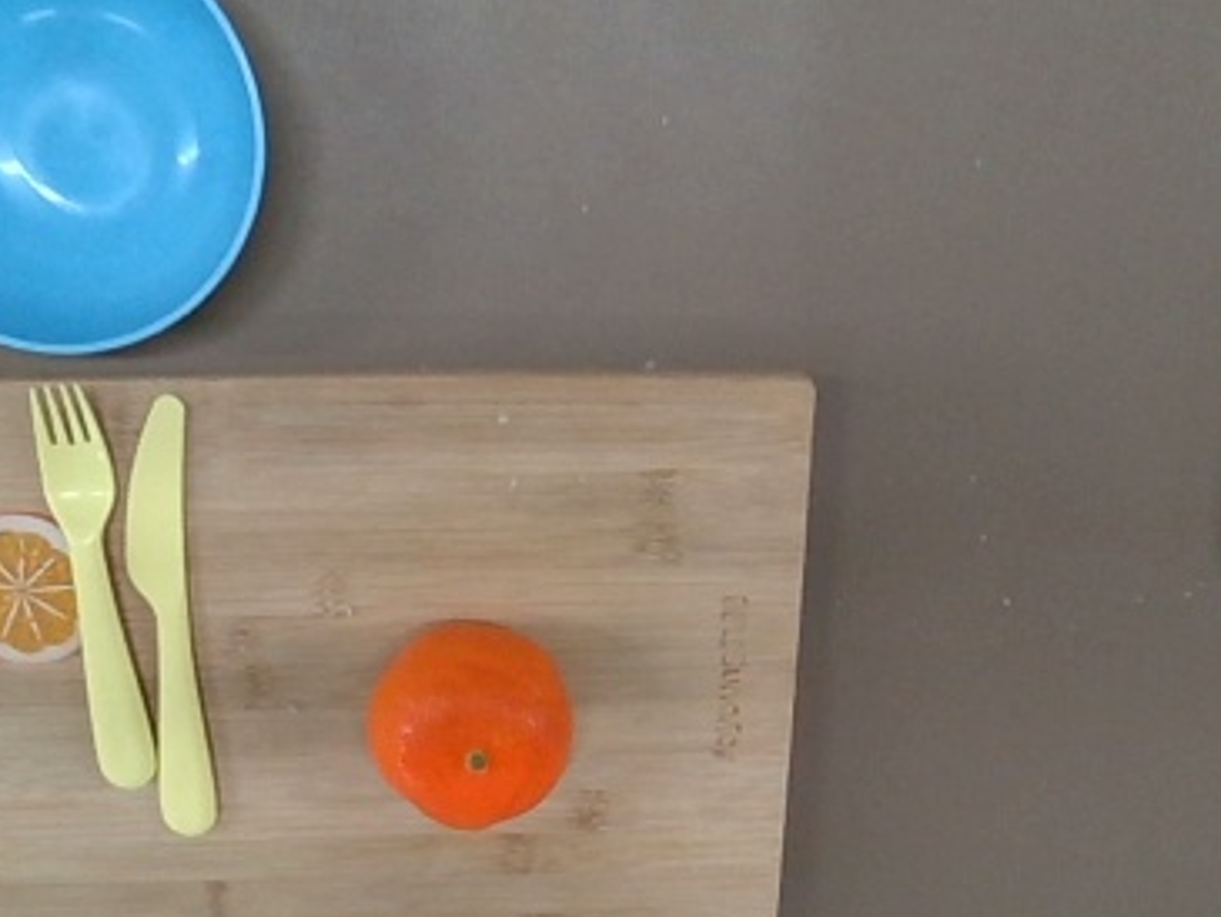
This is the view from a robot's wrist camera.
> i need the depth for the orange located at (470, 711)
17.8 in
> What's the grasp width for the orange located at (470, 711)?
2.8 in
